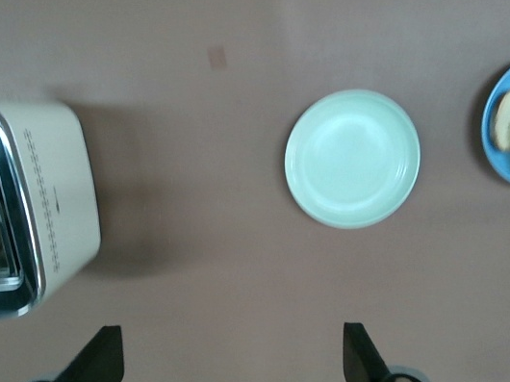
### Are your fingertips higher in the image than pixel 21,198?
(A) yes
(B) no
(B) no

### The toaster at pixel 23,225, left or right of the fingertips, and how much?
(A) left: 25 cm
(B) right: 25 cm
(A) left: 25 cm

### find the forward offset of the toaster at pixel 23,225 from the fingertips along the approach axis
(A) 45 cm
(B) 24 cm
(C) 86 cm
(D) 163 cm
(B) 24 cm

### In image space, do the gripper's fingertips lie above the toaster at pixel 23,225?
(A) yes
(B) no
(B) no

